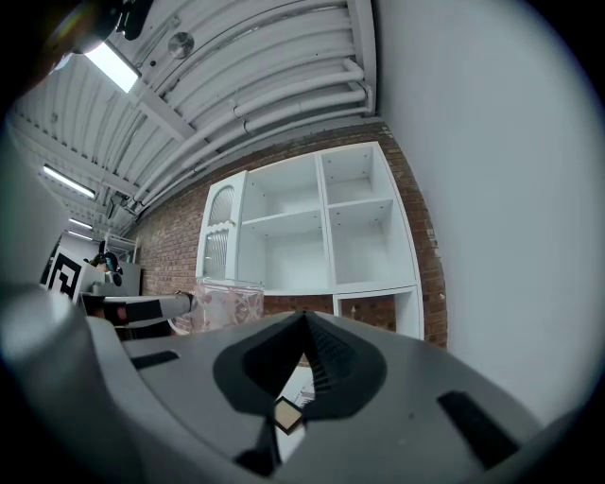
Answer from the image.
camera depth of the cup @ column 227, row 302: 13.4 centimeters
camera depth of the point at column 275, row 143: 125.5 centimeters
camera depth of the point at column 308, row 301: 78.9 centimeters
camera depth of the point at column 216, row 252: 65.6 centimeters
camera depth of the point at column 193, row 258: 118.5 centimeters
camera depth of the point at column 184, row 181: 167.4 centimeters
